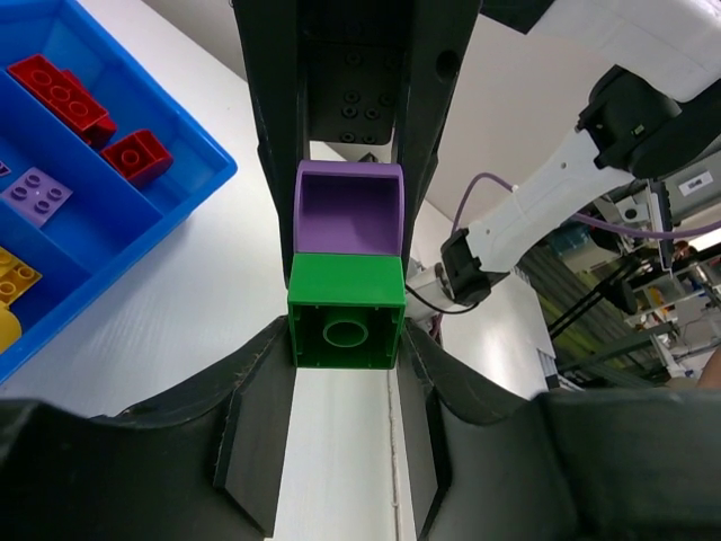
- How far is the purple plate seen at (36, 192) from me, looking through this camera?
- 328 millimetres
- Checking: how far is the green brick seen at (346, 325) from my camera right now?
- 138 millimetres
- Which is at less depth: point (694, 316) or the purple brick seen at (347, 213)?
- the purple brick seen at (347, 213)
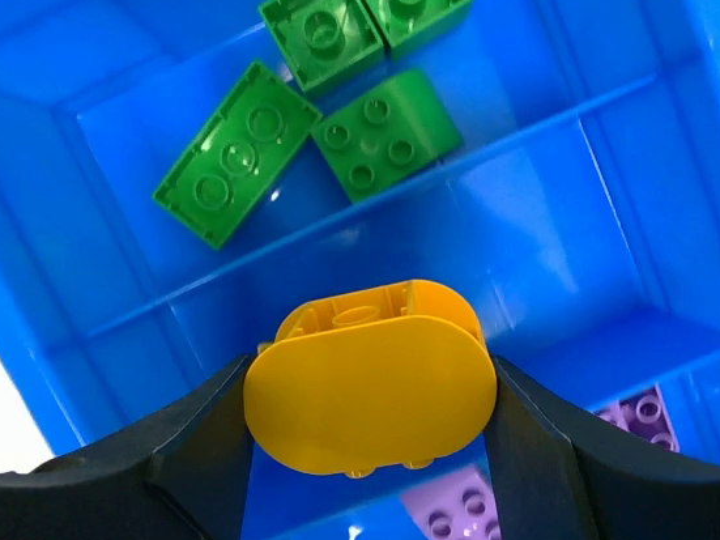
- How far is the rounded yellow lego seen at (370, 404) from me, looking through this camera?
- 118 millimetres
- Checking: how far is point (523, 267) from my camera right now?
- 203 millimetres
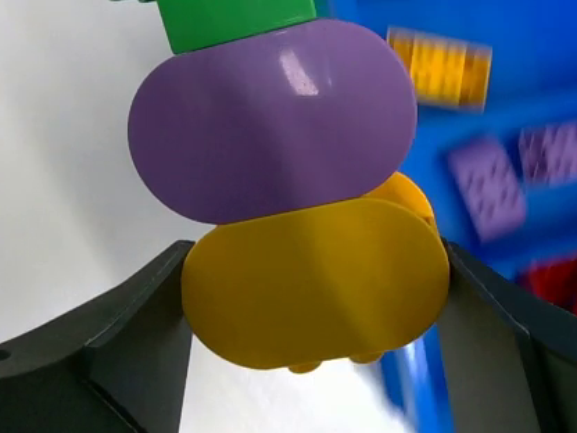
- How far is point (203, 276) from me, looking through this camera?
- 126 millimetres
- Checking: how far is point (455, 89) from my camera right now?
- 299 millimetres
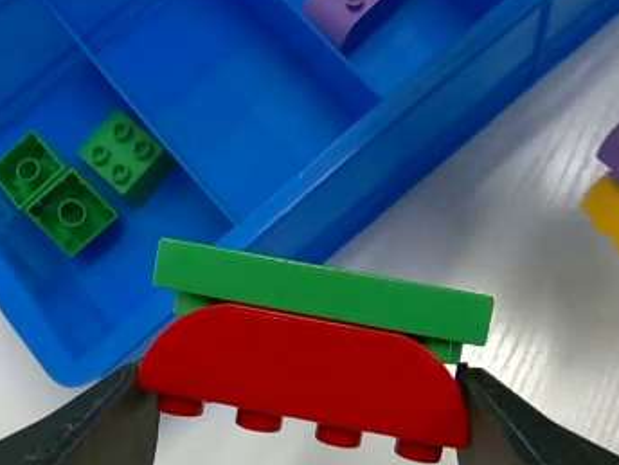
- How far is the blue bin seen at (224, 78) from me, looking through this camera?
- 391 millimetres
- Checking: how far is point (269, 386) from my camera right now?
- 129 millimetres
